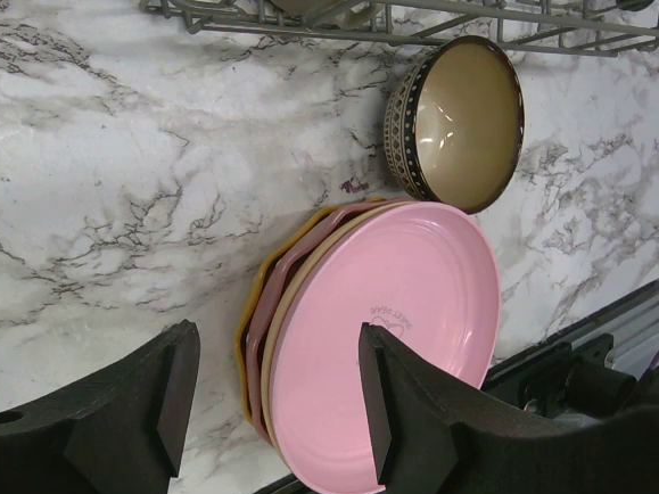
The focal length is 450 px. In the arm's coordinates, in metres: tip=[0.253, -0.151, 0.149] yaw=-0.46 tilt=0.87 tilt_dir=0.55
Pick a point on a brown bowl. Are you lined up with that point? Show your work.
Brown bowl: pixel (455, 113)
Going straight down, the gripper lands at: (163, 277)
Offset right in the picture ~ 0.217 m
Offset up in the picture ~ 0.110 m
Picture right, in the arm's axes = (cos(yaw), sin(yaw)) = (cos(-0.46), sin(-0.46)) = (0.896, -0.444)
Picture up, in the arm's axes = (-sin(yaw), cos(yaw)) = (0.444, 0.896)
Move = offset right * picture right + offset up * picture up = 0.217 * (0.896, -0.444) + 0.110 * (0.444, 0.896) = (0.243, 0.002) m
Target = tip + move = (0.253, -0.151) + (0.243, 0.002) = (0.496, -0.149) m
Length of the move = sqrt(0.243**2 + 0.002**2) = 0.243 m
Lined up (within 0.02 m)? 0.243 >= 0.02, so no
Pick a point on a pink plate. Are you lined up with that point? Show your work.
Pink plate: pixel (414, 272)
Going straight down, the gripper lands at: (163, 277)
Offset right in the picture ~ 0.155 m
Offset up in the picture ~ -0.004 m
Picture right, in the arm's axes = (cos(yaw), sin(yaw)) = (cos(-0.46), sin(-0.46)) = (0.896, -0.444)
Picture up, in the arm's axes = (-sin(yaw), cos(yaw)) = (0.444, 0.896)
Move = offset right * picture right + offset up * picture up = 0.155 * (0.896, -0.444) + (-0.004) * (0.444, 0.896) = (0.137, -0.072) m
Target = tip + move = (0.253, -0.151) + (0.137, -0.072) = (0.390, -0.223) m
Length of the move = sqrt(0.137**2 + (-0.072)**2) = 0.155 m
Lined up (within 0.02 m)? 0.155 >= 0.02, so no
